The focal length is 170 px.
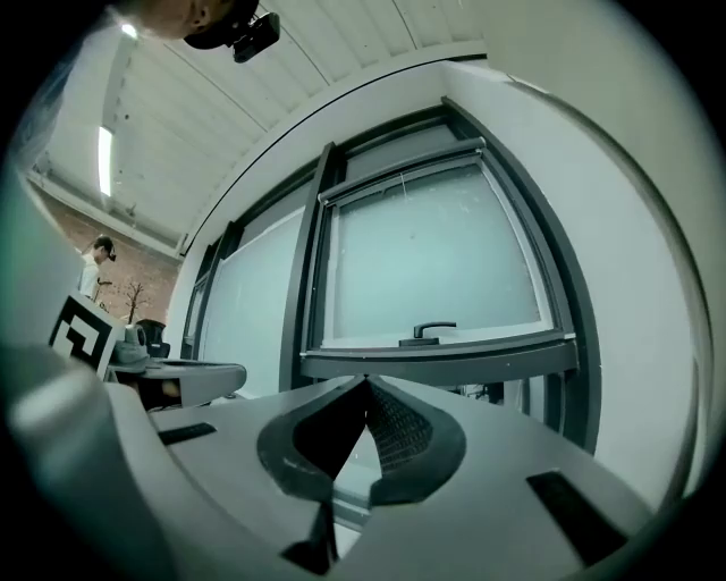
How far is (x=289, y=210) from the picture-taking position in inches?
51.88

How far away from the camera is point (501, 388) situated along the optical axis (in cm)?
34.3

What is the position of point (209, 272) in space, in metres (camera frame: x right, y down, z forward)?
(-1.772, -0.194, 1.531)

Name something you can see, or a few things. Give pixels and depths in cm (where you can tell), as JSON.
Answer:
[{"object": "screen", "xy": [431, 261], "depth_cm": 56.0}, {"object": "person", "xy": [90, 266]}]

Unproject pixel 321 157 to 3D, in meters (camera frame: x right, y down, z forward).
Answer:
(-0.319, -0.956, 1.028)

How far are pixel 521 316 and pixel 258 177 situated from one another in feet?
6.96

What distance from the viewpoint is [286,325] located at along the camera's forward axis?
2.033ft

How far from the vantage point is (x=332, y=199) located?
2.671 feet

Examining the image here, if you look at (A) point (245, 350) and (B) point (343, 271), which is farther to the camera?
(A) point (245, 350)

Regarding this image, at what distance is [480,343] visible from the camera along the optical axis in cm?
36.0

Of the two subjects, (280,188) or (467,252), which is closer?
(467,252)

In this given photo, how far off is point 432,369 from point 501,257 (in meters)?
0.41

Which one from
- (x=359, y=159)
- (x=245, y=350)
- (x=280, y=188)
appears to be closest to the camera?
(x=245, y=350)

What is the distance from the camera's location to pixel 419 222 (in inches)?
24.89

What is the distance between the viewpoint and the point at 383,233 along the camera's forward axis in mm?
694

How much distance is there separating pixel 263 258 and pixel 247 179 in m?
1.01

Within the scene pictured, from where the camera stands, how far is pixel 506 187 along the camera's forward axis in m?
0.43

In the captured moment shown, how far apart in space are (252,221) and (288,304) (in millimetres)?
1748
